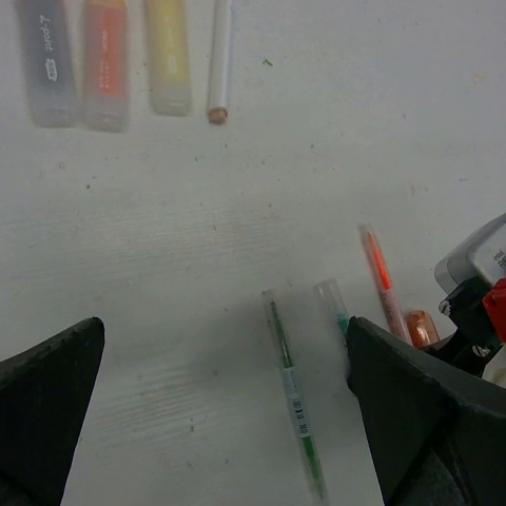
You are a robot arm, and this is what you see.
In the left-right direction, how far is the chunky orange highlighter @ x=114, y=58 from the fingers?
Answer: left: 0.074 metres
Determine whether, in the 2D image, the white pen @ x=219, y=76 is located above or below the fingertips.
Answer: above
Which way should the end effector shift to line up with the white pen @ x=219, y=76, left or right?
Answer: left
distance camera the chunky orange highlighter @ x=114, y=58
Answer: 0.246 metres
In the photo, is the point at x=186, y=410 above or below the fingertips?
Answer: below
